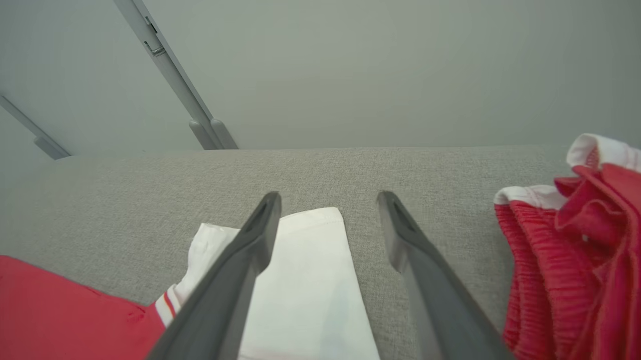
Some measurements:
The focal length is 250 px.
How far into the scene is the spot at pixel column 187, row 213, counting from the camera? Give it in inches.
Approximately 9 in

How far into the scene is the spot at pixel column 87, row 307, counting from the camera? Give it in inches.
Approximately 7 in

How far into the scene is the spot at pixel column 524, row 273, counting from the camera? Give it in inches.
Approximately 5 in

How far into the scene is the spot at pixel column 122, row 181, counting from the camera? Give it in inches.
Approximately 12 in

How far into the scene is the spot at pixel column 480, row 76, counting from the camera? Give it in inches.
Approximately 15 in

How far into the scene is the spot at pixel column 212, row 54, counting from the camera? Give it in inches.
Approximately 20 in

